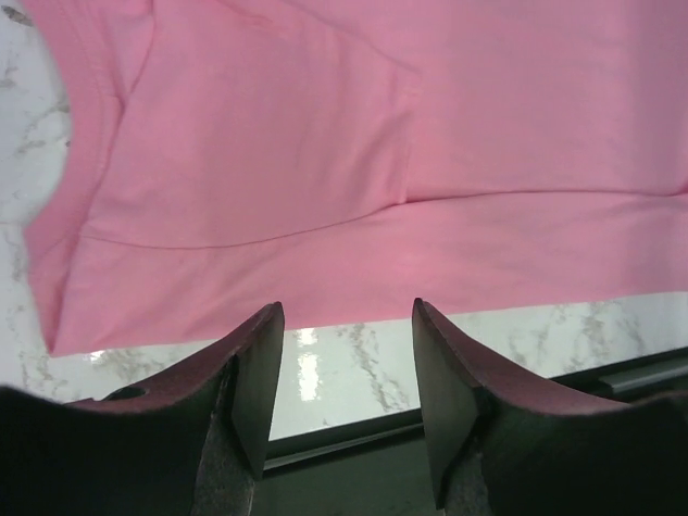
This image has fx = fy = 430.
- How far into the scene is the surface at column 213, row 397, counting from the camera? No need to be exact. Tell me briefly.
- Roughly 8 centimetres.
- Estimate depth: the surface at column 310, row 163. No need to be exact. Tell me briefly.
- About 30 centimetres from the camera.
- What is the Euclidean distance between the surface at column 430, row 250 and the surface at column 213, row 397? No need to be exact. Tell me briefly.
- It comes to 29 centimetres.
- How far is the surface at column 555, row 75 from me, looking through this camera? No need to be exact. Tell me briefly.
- About 37 centimetres from the camera.
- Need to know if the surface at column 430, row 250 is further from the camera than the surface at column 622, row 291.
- Nope.
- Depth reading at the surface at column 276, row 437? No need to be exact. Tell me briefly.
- Somewhere near 32 centimetres.
